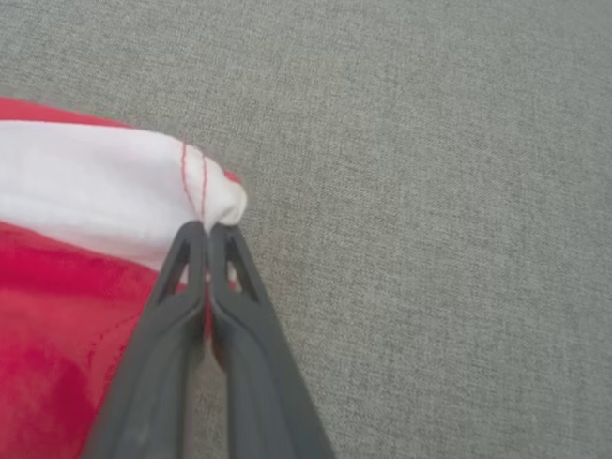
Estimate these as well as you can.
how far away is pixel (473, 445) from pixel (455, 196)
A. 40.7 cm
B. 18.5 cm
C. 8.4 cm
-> C
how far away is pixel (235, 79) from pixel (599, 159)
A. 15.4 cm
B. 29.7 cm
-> A
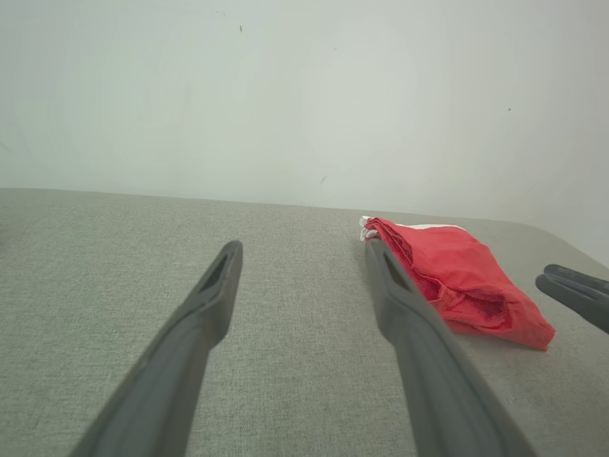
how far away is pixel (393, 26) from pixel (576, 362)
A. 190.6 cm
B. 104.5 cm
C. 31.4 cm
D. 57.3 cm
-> D
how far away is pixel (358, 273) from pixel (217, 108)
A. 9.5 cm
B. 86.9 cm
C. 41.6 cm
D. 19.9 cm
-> C
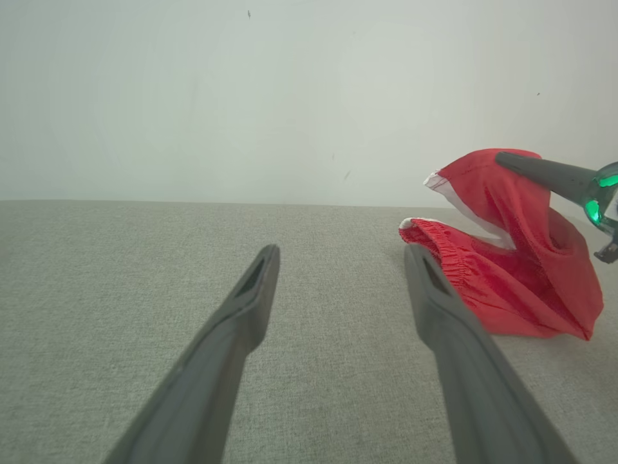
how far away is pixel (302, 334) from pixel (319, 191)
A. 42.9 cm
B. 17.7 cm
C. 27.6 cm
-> A
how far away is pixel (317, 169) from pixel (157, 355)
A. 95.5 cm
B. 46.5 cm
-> B
